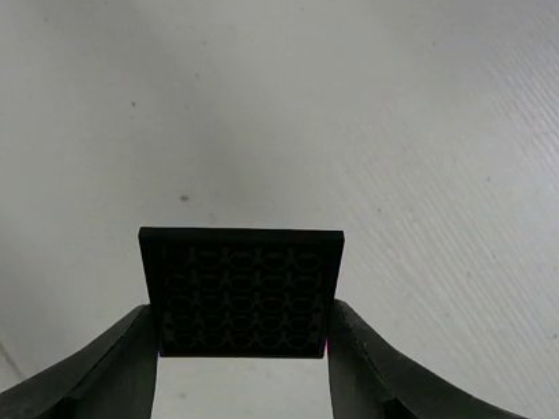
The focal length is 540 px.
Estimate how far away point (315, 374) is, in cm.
35.8
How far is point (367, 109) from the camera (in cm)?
31.4
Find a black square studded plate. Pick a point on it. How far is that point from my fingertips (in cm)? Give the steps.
Where the fingertips would meet: pixel (244, 315), depth ≈ 14.9 cm
Black square studded plate: pixel (242, 290), depth ≈ 13.8 cm
Ahead = object depth - fingertip depth = 13.8 - 14.9 = -1.1 cm
Right of the fingertips ≈ 0.0 cm
Down from the fingertips ≈ -0.8 cm
Total distance = sqrt(ahead^2 + right^2 + down^2) = sqrt((-1.1)^2 + 0.0^2 + (-0.8)^2) = 1.4 cm
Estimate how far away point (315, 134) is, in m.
0.325
